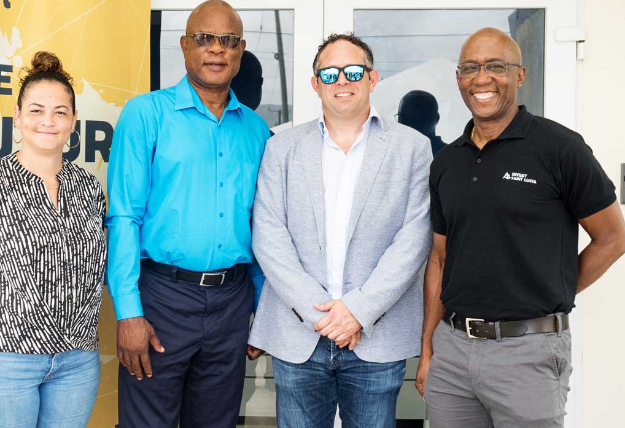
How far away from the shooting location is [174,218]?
2.47 m

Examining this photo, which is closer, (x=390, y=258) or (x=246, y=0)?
(x=390, y=258)

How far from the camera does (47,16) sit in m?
2.84

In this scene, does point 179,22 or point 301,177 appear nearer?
point 301,177

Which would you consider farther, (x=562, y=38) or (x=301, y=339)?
(x=562, y=38)

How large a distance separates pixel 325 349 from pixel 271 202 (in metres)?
0.57

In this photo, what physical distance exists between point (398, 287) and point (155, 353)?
934 mm

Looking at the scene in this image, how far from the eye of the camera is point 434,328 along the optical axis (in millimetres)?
2405

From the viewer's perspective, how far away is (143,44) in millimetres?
3130

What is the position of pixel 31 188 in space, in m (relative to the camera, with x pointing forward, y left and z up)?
(2.17, 0.94, 0.09)

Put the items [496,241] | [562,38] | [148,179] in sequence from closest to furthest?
[496,241], [148,179], [562,38]

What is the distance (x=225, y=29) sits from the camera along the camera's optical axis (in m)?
2.60

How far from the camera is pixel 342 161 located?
2.46 meters

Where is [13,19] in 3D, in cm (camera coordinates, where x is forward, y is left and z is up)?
(275, 127, 82)

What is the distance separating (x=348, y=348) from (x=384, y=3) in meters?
1.80

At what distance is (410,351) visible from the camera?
95.3 inches

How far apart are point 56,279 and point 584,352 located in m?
2.51

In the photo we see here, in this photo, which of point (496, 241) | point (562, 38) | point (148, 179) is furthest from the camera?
point (562, 38)

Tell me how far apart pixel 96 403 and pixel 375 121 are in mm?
1828

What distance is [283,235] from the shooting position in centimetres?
240

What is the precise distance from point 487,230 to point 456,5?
160 cm

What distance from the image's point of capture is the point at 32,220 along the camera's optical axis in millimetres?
2131

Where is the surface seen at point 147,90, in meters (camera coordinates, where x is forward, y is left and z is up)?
(3.14, 0.80, 0.59)
